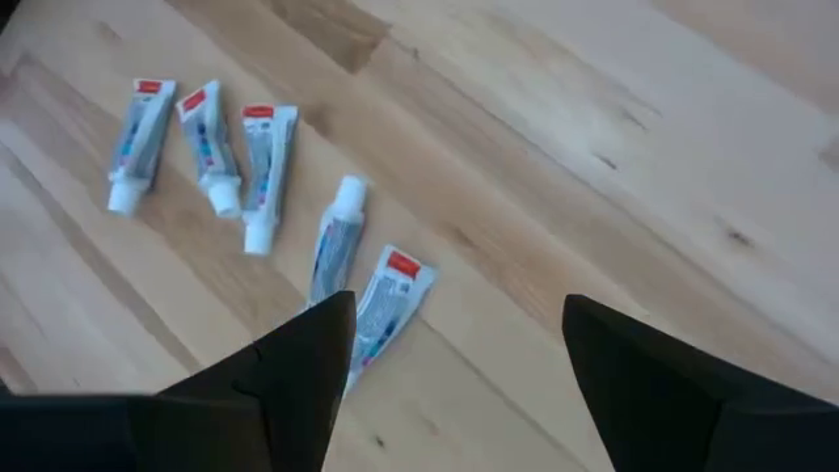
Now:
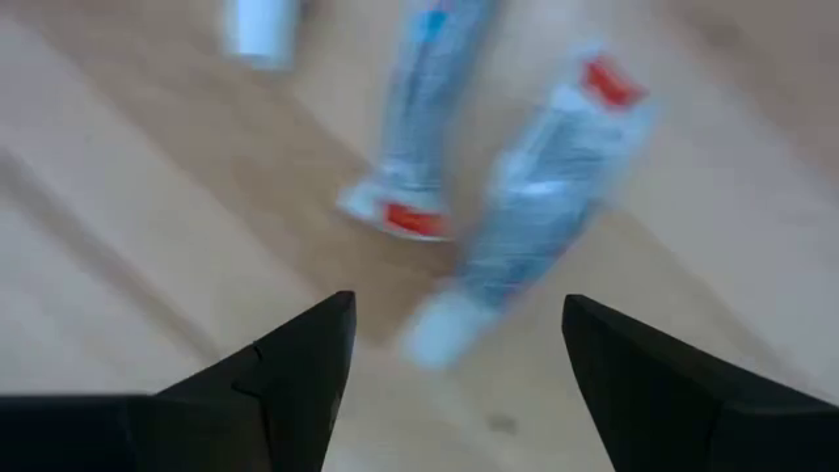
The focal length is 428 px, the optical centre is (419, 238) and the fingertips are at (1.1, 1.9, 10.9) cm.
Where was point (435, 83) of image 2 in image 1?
[326, 266]
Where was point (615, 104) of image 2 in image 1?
[404, 272]
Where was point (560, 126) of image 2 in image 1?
[376, 287]
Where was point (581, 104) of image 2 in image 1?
[387, 273]
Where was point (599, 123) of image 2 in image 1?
[394, 284]
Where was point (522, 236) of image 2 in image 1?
[368, 334]
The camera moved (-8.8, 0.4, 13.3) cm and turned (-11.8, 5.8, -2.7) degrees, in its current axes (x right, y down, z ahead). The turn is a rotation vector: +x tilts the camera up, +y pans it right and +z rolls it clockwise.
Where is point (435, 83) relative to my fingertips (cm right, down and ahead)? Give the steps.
Match in image 1: (326, 266)
Lens distortion: small
Without the rotation = (326, 266) rotated by (11.8, -5.8, 2.7) degrees = (279, 171)
Shift in x = 279 − 435 = -156 px
Pixels from centre = 279 − 419 = -140 px
Depth = (focal length × move right − pixels from centre × move ahead) / shift = (428 × (-8.8) − (-140) × 13.3) / (-156) = (-3766.4 − (-1862)) / (-156) = -1904.4 / (-156) = 12.2 cm
Right of the camera = (x − centre x) × depth / focal length = (435 − 419) × 12.2 / 428 = 0.5 cm
Down from the camera = (y − centre y) × depth / focal length = (83 − 238) × 12.2 / 428 = -4.4 cm
Offset = (right, down, depth) − fingertips = (0.5, -4.4, 12.2) − (1.1, 1.9, 10.9) = (-0.6, -6.3, 1.3) cm
Would closing now pinch that exact spot? no
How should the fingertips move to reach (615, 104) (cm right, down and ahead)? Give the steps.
Match in image 1: (404, 272)
Lens distortion: small
Without the rotation = (404, 272) rotated by (11.8, -5.8, 2.7) degrees = (360, 182)
Shift in x = 360 − 615 = -255 px
Pixels from centre = 360 − 419 = -59 px
Depth = (focal length × move right − pixels from centre × move ahead) / shift = (428 × (-8.8) − (-59) × 13.3) / (-255) = (-3766.4 − (-784.7)) / (-255) = -2981.7 / (-255) = 11.7 cm
Right of the camera = (x − centre x) × depth / focal length = (615 − 419) × 11.7 / 428 = 5.4 cm
Down from the camera = (y − centre y) × depth / focal length = (104 − 238) × 11.7 / 428 = -3.7 cm
Offset = (right, down, depth) − fingertips = (5.4, -3.7, 11.7) − (1.1, 1.9, 10.9) = (4.3, -5.6, 0.8) cm
Would closing now pinch that exact spot? no
